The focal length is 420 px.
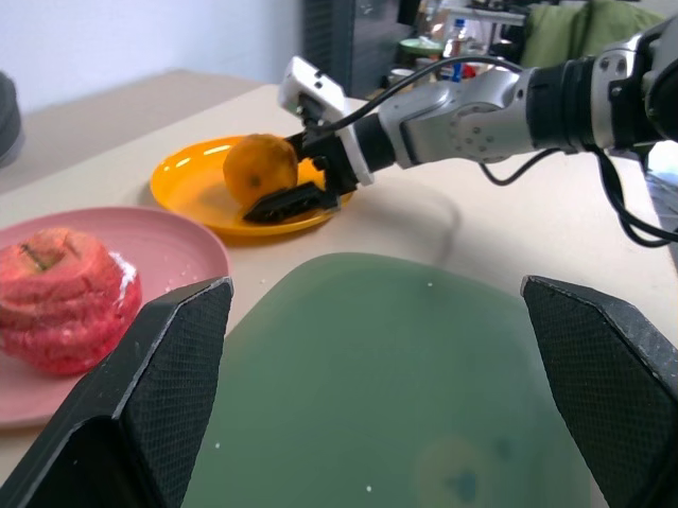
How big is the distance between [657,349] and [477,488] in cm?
16.6

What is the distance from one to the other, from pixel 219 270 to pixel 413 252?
15.8 centimetres

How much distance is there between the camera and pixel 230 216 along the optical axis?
38.0cm

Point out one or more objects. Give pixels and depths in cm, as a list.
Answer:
- orange fruit (259, 169): 36.3 cm

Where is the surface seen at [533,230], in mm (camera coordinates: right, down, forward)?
(183, -22, 392)

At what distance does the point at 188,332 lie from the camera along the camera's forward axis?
3.00 inches

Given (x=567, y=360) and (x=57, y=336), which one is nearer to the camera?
(x=567, y=360)

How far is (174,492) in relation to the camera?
0.067 m

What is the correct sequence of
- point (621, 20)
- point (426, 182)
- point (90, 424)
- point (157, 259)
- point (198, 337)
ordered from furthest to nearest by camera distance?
point (621, 20) → point (426, 182) → point (157, 259) → point (198, 337) → point (90, 424)

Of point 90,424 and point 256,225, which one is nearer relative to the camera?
point 90,424

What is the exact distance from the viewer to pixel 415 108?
33.1 cm

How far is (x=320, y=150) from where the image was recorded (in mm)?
353

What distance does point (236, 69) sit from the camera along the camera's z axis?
3.149 ft

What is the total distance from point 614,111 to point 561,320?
0.796 ft

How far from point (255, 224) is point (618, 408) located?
333 millimetres

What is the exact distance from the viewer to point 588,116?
0.272 metres

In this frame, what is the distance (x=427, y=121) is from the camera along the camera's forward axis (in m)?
0.325

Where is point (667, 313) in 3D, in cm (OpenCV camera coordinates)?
(24.6, 4.5, 30.8)
